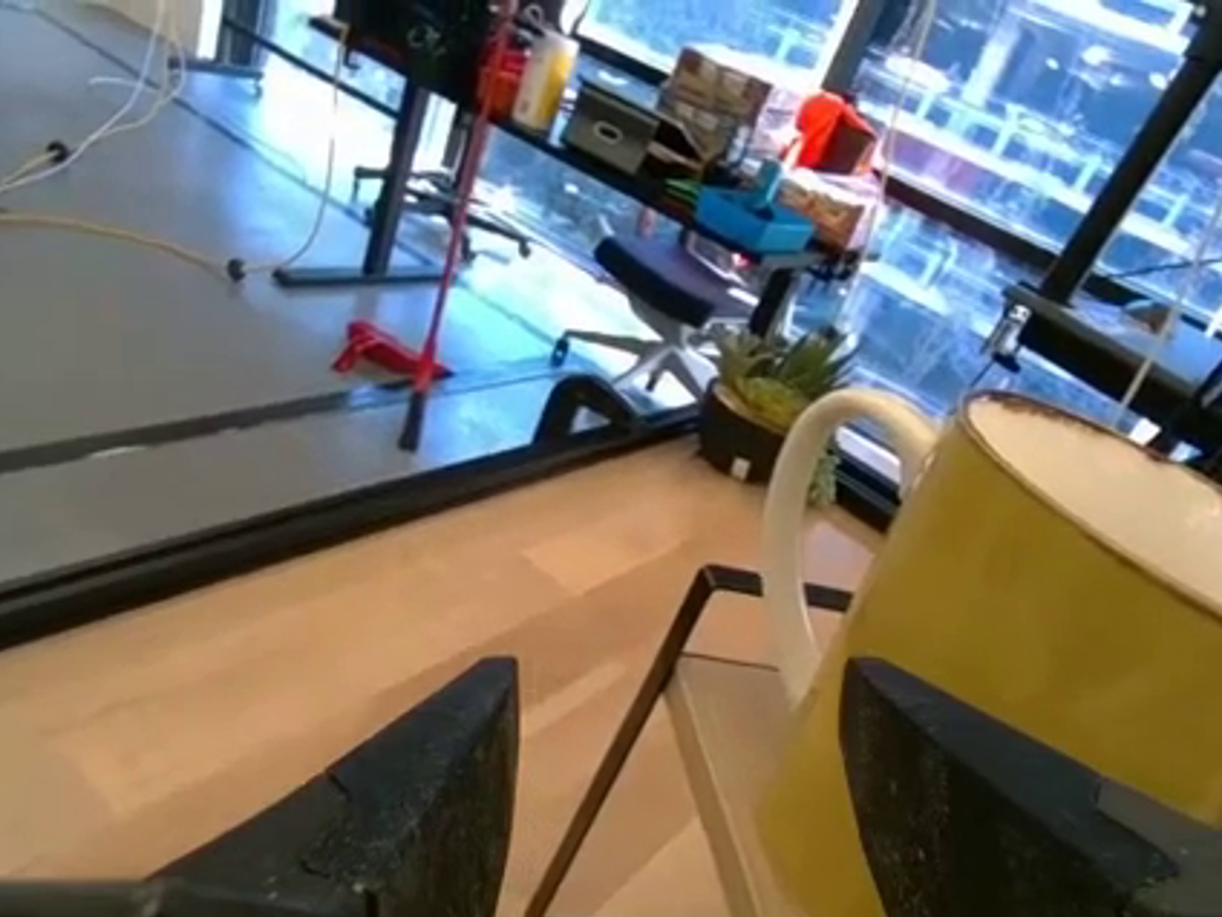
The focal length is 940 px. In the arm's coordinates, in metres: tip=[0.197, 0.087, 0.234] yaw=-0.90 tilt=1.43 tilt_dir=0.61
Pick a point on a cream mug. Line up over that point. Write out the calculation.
Cream mug: at (1076, 664)
Spot straight below the gripper: below the image
Offset right in the image ≈ 0.077 m
Offset up in the image ≈ 0.040 m
Image right, in the arm's axes = (cos(yaw), sin(yaw)) = (cos(-0.90), sin(-0.90)) = (0.622, -0.783)
Image up, in the arm's axes = (-sin(yaw), cos(yaw)) = (0.783, 0.622)
Move = offset right × image right + offset up × image up = 0.077 × (0.622, -0.783) + 0.040 × (0.783, 0.622) = (0.079, -0.035) m
Target = tip + move = (0.197, 0.087) + (0.079, -0.035) = (0.276, 0.052) m
Length of the move = √(0.079² + (-0.035)²) = 0.086 m
Lined up before the move (within 0.02 m)? 0.086 ≥ 0.02, so no
